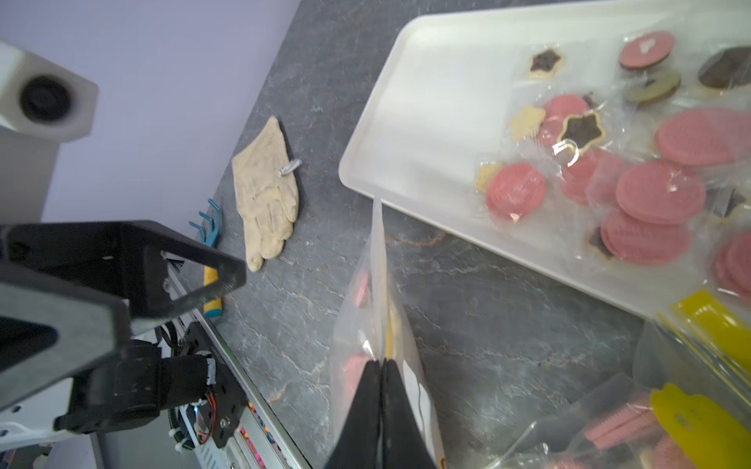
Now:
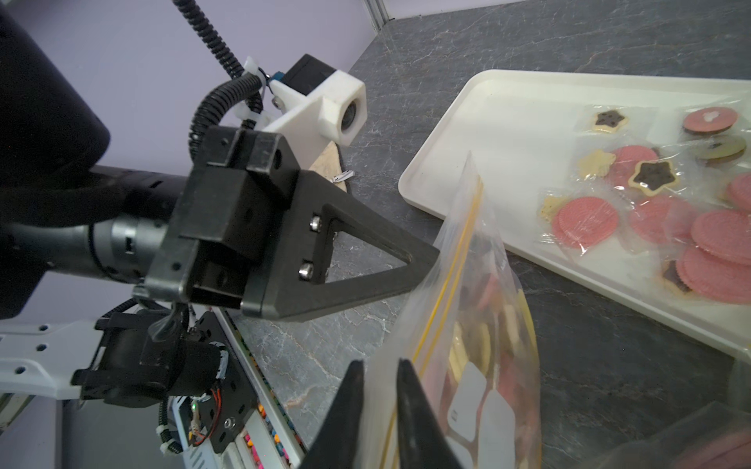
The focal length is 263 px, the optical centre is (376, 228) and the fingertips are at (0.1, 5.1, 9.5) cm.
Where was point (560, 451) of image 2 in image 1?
[495, 421]
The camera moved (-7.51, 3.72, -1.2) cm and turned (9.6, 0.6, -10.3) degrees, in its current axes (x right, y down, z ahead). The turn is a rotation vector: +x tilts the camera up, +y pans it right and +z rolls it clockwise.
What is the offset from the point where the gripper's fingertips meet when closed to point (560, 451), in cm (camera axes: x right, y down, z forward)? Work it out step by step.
In image 1: (495, 421)
Lens distortion: small
Corrected for the turn = (495, 421) rotated by (-9.6, -0.6, 10.3) degrees = (464, 520)
Disparity in x = 464 − 560 = -96 px
Pixels from centre = 464 − 376 = 88 px
Depth = (focal length × move right − pixels from centre × move ahead) / disparity = (263 × (-7.51) − 88 × (-1.2)) / (-96) = (-1975.13 − (-105.6)) / (-96) = -1869.53 / (-96) = 19.5 cm
Right of the camera ≈ 13.6 cm
Down from the camera ≈ 15.6 cm
Offset = (right, down, depth) − fingertips = (13.6, 15.6, 19.5) − (0.1, 5.1, 9.5) = (13.5, 10.5, 10.0) cm
Between the fingers? no
